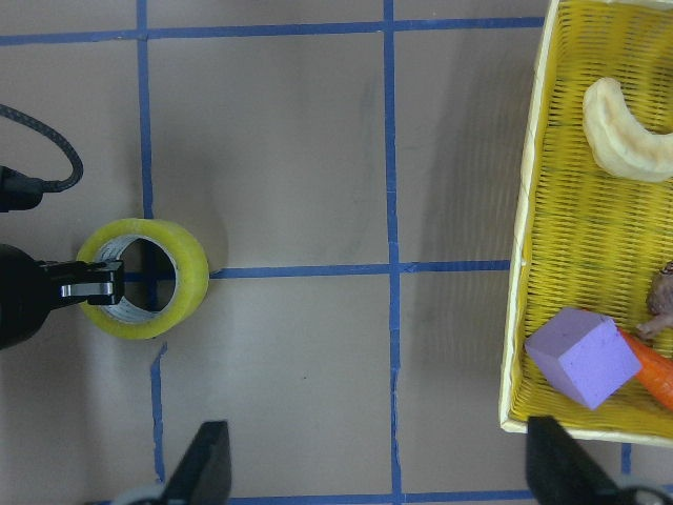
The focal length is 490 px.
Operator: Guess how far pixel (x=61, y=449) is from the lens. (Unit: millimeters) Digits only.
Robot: 502
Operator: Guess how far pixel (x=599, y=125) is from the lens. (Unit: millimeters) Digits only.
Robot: 439
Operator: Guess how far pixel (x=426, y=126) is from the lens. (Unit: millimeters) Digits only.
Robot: 481
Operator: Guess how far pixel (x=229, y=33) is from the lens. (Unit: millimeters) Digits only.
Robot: 476
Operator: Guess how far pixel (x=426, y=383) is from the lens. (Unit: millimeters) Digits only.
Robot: 496
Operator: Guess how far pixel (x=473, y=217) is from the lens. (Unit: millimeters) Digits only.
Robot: 487
